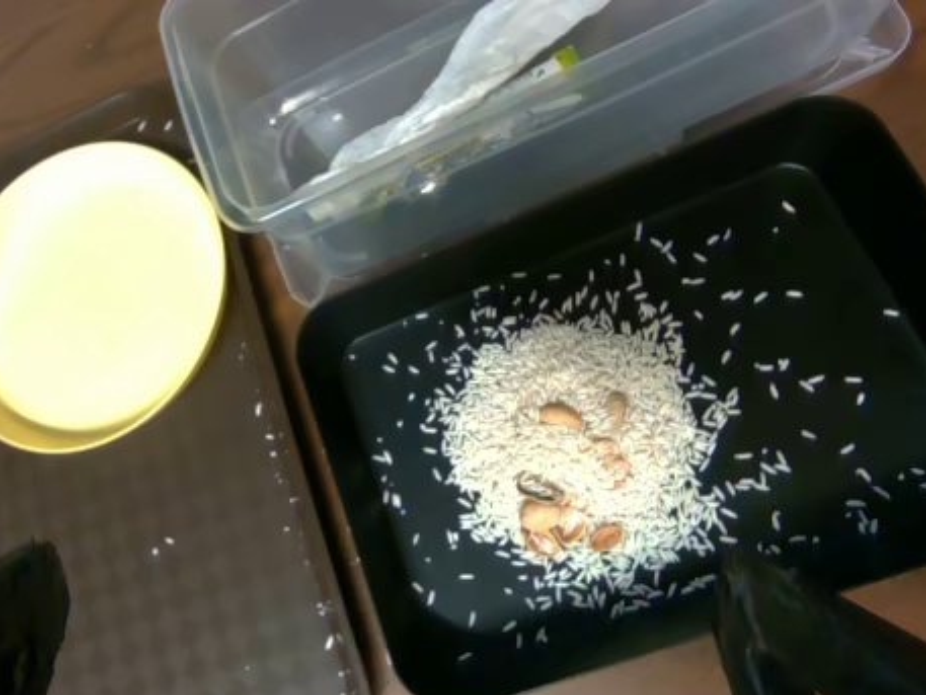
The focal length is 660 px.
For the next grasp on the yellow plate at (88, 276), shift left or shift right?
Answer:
left
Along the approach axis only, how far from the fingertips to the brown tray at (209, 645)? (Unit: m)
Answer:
0.166 metres
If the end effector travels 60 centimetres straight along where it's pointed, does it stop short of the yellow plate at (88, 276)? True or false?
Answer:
false
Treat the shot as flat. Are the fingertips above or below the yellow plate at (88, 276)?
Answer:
below
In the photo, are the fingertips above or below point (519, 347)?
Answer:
below
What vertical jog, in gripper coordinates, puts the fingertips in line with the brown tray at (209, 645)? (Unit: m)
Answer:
down: 0.193 metres
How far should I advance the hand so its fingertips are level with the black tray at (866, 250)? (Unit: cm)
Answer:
21.7 centimetres
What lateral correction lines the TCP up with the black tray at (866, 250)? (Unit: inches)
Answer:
right: 8.5 inches
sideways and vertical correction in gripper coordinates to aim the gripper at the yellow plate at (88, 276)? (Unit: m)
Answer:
left: 0.177 metres, down: 0.045 metres
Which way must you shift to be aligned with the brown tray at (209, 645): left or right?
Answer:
left
